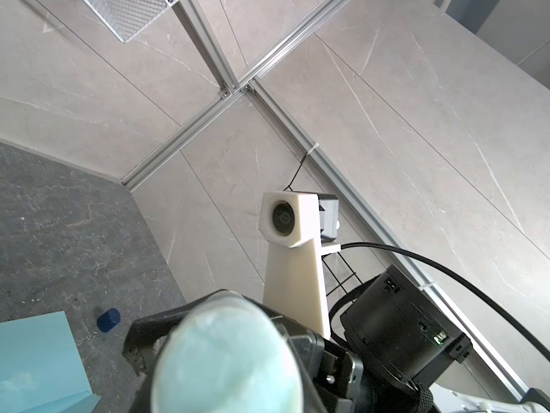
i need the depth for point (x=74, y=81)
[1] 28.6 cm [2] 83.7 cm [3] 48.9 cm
[3]
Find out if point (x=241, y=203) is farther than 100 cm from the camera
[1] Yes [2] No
[2]
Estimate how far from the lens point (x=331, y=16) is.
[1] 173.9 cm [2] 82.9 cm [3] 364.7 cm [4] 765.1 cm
[2]
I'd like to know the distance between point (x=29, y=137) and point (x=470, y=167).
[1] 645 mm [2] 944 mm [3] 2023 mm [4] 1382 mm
[2]
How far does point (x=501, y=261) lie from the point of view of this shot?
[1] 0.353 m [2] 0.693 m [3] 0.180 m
[2]
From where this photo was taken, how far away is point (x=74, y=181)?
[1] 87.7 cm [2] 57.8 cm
[2]
